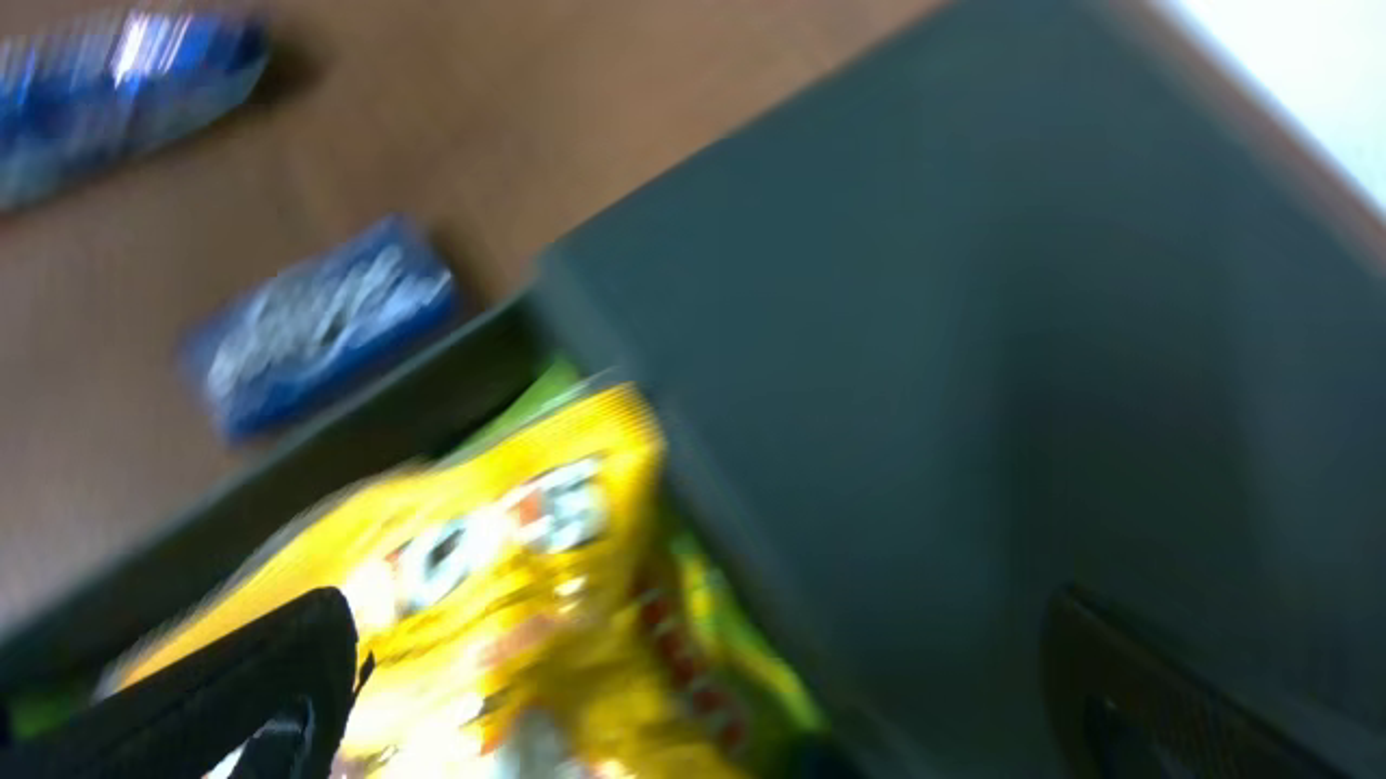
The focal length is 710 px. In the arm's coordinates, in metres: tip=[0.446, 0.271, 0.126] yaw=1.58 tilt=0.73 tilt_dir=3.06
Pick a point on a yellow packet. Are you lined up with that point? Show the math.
Yellow packet: pixel (479, 552)
Where the gripper would land if lowered vertically: (659, 625)
Error right in the image ≈ -0.039 m
Error up in the image ≈ 0.014 m
Image right, in the arm's axes = (cos(yaw), sin(yaw)) = (cos(1.58), sin(1.58)) = (-0.009, 1.000)
Image up, in the arm's axes = (-sin(yaw), cos(yaw)) = (-1.000, -0.009)
Move = error right × image right + error up × image up = -0.039 × (-0.009, 1.000) + 0.014 × (-1.000, -0.009) = (-0.014, -0.039) m
Goal = tip + move = (0.446, 0.271) + (-0.014, -0.039) = (0.432, 0.232) m
Distance to move = √((-0.014)² + (-0.039)²) = 0.041 m
Lined up (within 0.02 m)? 0.041 ≥ 0.02, so no
